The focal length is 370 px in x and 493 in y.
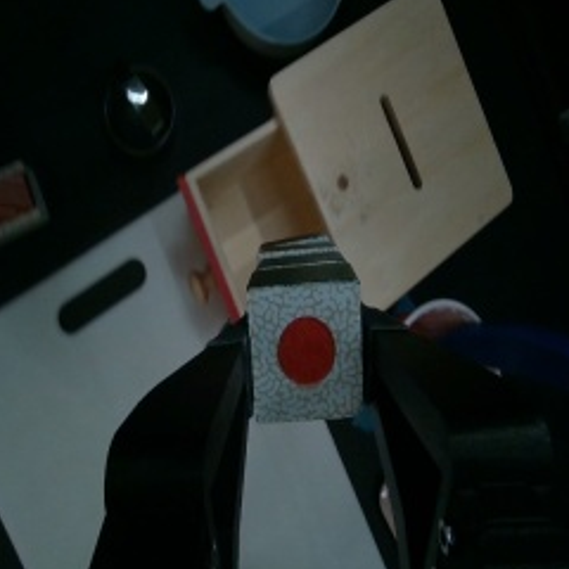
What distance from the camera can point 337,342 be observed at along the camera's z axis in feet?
0.38

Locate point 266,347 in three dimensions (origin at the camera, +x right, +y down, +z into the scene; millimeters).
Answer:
(-6, 15, 117)

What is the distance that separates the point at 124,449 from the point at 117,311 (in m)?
0.34

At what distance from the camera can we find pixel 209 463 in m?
0.07

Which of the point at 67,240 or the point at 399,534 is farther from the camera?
the point at 67,240

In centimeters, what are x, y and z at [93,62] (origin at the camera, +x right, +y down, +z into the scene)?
(-19.4, -16.9, 37.3)

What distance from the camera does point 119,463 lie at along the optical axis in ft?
0.23

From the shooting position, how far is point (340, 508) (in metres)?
0.44

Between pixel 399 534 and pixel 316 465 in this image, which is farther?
pixel 316 465

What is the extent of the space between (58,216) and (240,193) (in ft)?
0.60

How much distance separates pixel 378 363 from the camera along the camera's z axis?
11.1 cm

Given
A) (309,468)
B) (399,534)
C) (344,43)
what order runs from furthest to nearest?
(309,468) → (344,43) → (399,534)

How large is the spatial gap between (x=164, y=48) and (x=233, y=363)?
370mm

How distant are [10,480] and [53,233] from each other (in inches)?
7.04

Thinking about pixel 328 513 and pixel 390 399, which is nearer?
pixel 390 399

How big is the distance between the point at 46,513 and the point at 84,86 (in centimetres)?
31.5

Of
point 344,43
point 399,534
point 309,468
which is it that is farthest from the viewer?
point 309,468

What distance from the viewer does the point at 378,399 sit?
4.69 inches

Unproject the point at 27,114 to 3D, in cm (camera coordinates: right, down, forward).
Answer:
(-25.0, -12.3, 35.7)

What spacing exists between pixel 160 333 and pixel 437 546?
347 mm

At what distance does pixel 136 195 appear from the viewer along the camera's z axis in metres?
0.38

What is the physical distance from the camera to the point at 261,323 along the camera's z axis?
116 millimetres

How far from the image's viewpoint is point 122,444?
0.236 ft
